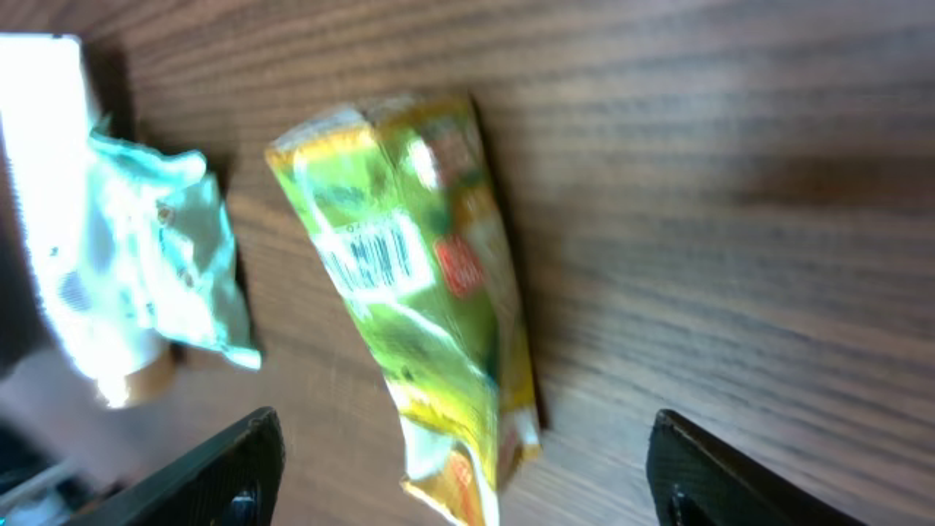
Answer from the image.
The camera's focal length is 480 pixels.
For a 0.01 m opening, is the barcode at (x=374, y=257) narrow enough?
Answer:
nope
